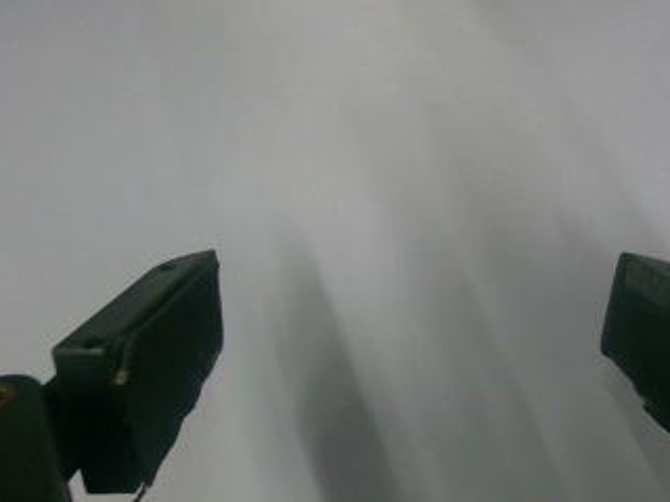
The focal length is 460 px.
- camera range to the surface at [543, 197]: 14.3 cm
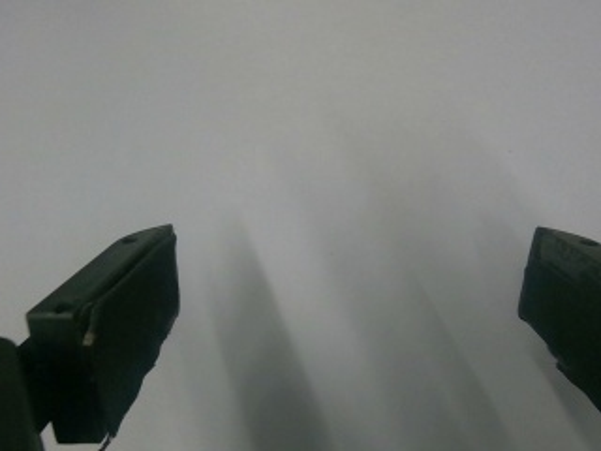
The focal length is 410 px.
- camera range to the surface at [335, 198]: 14.8 cm
